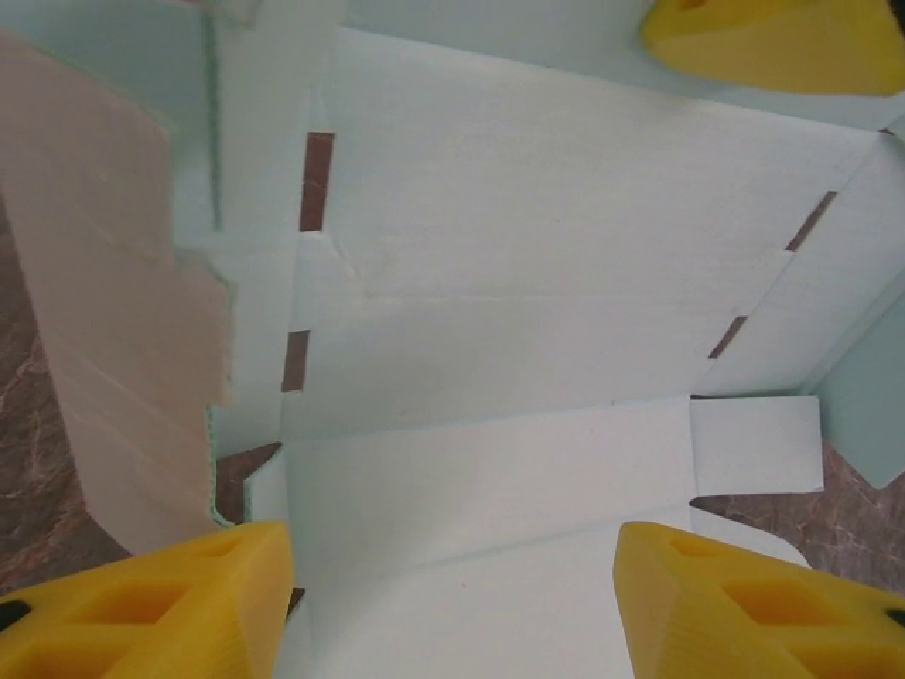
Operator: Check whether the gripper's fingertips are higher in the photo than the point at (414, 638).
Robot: Yes.
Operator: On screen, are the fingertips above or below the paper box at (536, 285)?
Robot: In the image, the fingertips are below the paper box at (536, 285).
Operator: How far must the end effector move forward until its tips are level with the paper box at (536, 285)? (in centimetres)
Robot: Estimated 6.3 centimetres.
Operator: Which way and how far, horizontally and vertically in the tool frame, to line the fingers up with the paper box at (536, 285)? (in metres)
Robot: It's 0.021 metres right and 0.024 metres up in the gripper's frame.
